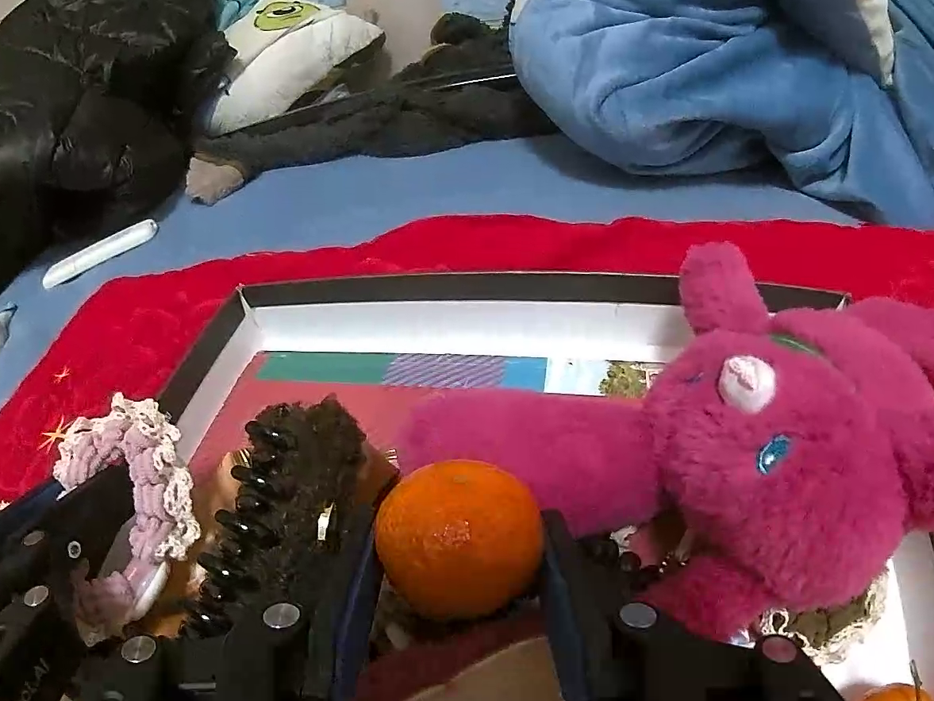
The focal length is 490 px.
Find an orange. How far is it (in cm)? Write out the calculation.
Position in the image: (459, 534)
Opposite edges: (376, 543), (542, 536)
Span in the image = sqrt((542 - 376)^2 + (543 - 536)^2) = 166 px
True span ≈ 3.6 cm
Distance from the camera = focal length * true span / span in the image = 490 * 3.6 / 166 = 10.6 cm
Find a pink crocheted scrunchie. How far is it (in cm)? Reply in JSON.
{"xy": [157, 487], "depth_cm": 12.8}
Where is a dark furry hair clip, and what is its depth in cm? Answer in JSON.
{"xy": [292, 487], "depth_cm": 11.4}
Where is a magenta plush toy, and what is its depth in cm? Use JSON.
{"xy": [816, 447], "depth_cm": 8.3}
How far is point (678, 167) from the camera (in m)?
0.354
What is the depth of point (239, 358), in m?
0.240
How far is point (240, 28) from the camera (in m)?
0.579
